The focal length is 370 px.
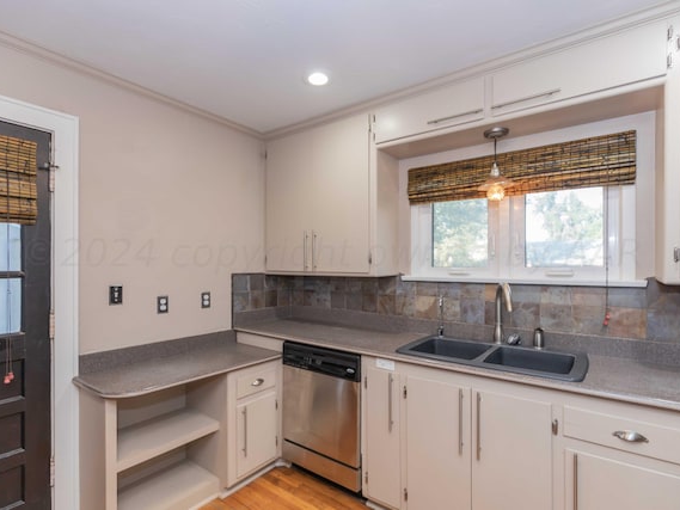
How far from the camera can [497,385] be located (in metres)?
1.75

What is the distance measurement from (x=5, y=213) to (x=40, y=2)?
96 centimetres

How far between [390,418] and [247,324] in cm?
141

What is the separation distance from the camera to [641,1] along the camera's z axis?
1.57 meters

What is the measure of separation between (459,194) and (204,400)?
2171 mm

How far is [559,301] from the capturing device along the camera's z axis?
2.15 m

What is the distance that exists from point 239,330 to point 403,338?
1269 millimetres

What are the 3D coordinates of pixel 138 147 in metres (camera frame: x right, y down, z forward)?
(-1.27, -0.68, 2.29)

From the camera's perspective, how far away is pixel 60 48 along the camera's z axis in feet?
6.06

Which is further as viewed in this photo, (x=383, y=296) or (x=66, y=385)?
(x=383, y=296)

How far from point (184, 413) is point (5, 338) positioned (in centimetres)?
110

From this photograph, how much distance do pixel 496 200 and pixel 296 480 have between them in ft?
7.33

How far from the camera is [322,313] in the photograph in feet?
10.5

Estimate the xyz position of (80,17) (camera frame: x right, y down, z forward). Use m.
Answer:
(-1.16, -1.06, 1.61)

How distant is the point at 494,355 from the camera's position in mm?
2131

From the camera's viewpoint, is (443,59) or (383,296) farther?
(383,296)

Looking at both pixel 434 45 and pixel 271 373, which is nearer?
pixel 434 45

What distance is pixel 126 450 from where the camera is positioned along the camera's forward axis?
194 centimetres

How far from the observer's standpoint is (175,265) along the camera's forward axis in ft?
8.20

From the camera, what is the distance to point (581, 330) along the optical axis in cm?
208

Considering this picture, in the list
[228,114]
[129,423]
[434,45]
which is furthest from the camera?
[228,114]

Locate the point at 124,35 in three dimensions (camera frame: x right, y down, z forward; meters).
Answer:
(-1.03, -1.06, 1.75)

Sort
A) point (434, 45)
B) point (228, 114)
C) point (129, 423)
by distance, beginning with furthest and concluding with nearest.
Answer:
point (228, 114) > point (129, 423) > point (434, 45)
